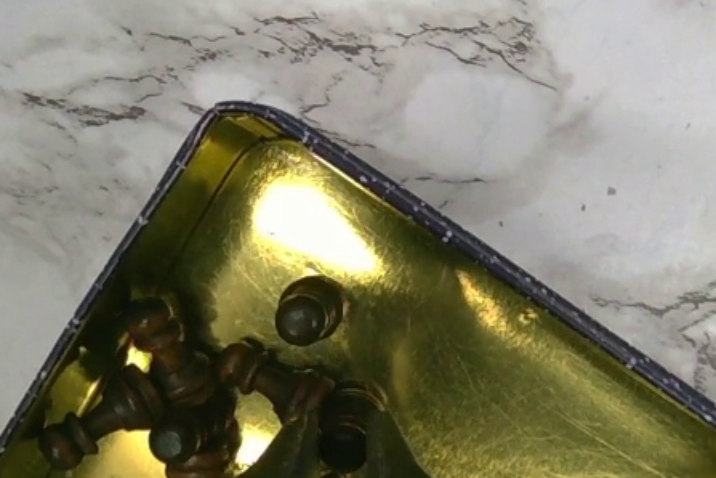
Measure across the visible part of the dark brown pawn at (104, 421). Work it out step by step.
True span: about 2.7 cm
Edges: (50, 462), (153, 385)
Span in pixels = sqrt((153 - 50)^2 + (462 - 385)^2) = 129 px
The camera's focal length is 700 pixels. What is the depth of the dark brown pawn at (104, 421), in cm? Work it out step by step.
Distance from the camera = focal length * true span / span in pixels = 700 * 2.7 / 129 = 14.7 cm
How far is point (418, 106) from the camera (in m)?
0.170
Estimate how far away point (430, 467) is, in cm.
18.2
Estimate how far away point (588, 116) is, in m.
0.169
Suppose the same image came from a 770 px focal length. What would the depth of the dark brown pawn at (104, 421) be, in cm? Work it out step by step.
Distance from the camera = focal length * true span / span in pixels = 770 * 2.7 / 129 = 16.1 cm
